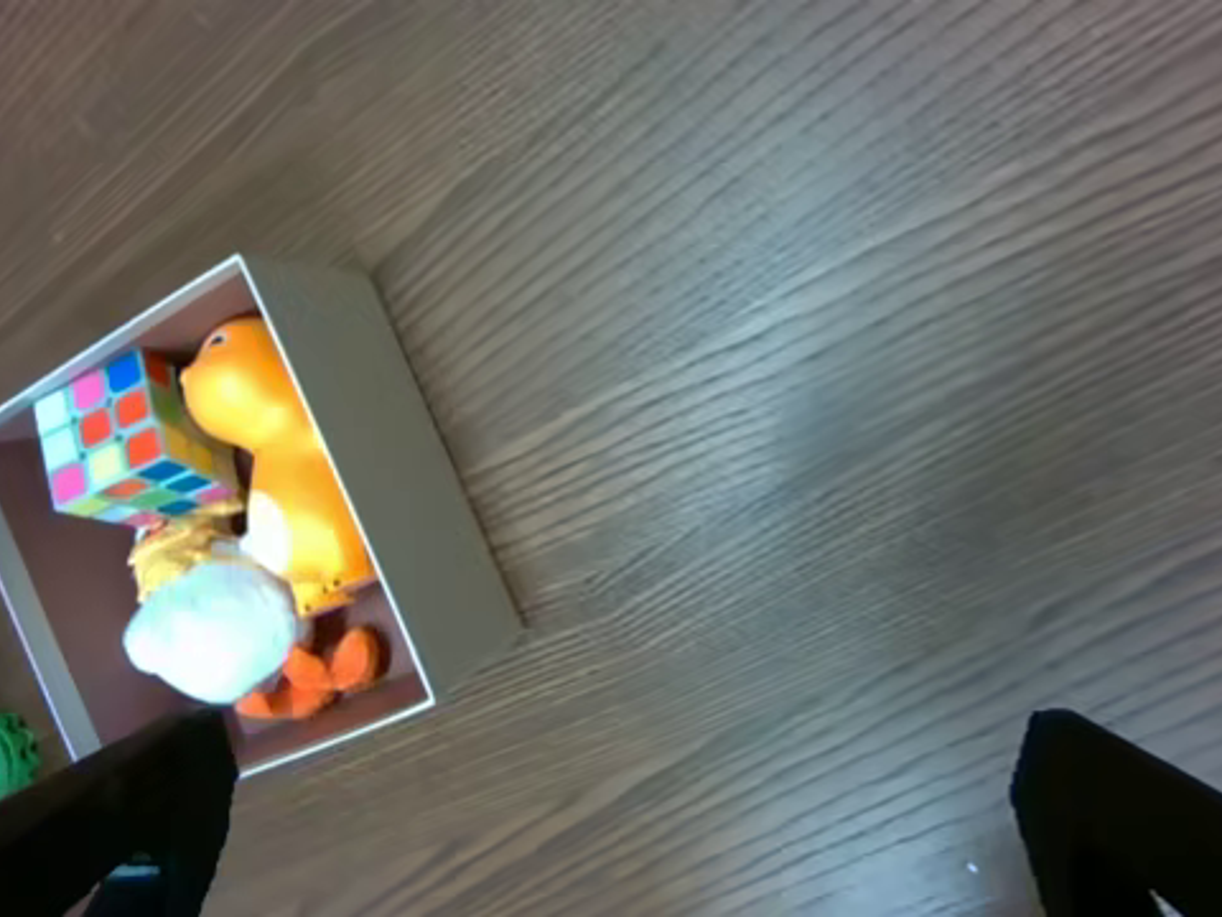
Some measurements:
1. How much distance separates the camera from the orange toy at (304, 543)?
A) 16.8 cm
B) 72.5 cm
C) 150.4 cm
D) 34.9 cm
D
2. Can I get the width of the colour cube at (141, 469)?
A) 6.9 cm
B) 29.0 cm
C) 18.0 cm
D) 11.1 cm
A
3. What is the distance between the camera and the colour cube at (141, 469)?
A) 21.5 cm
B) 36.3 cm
B
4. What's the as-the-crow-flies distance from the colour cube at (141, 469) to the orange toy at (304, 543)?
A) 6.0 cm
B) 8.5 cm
B
